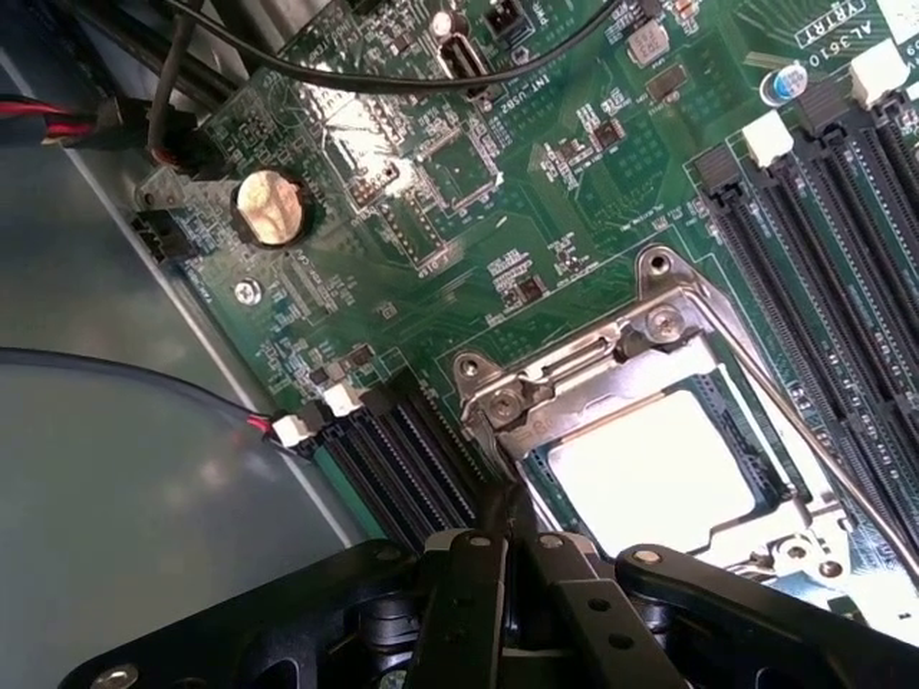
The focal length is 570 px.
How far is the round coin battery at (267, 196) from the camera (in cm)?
15.0
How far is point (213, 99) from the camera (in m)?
0.159
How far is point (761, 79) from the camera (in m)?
0.120
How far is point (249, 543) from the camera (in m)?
0.151
